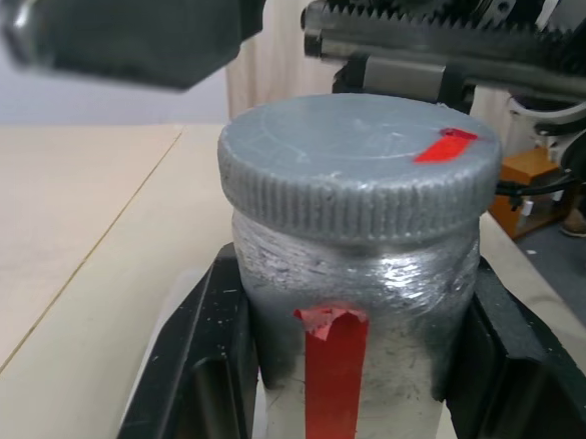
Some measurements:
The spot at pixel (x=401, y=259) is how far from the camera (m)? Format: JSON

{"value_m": 0.056}

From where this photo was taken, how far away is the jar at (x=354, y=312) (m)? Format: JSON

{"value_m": 0.059}

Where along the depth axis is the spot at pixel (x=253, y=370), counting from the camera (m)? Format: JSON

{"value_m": 0.074}

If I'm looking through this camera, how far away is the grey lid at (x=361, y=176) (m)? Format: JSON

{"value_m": 0.053}

